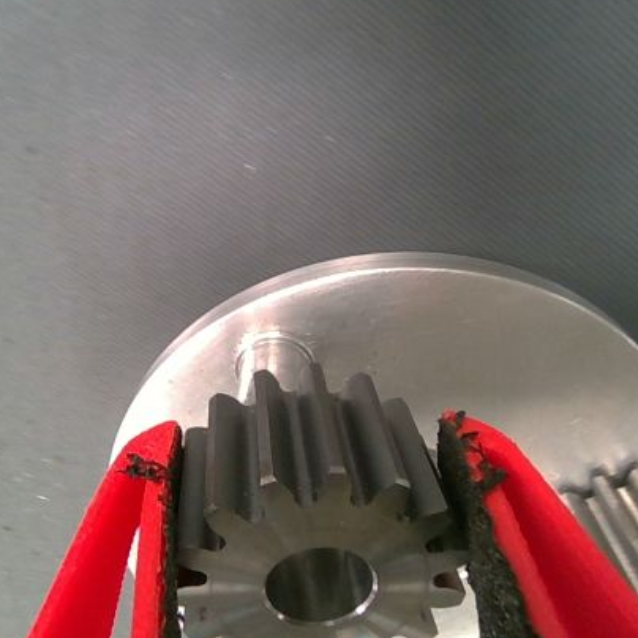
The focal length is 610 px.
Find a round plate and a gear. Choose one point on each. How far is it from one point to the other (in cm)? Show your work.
Round plate: pixel (480, 337), depth ~ 12.4 cm
Gear: pixel (315, 518), depth ~ 7.9 cm
Gap across the image ~ 4.2 cm
Depth gap = 12.4 - 7.9 = 4.5 cm
Total distance = sqrt(gap across the image**2 + depth gap**2) = sqrt(4.2**2 + 4.5**2) = 6.2 cm
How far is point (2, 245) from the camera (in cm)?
12.0
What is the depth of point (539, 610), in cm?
6.2
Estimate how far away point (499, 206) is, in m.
0.116
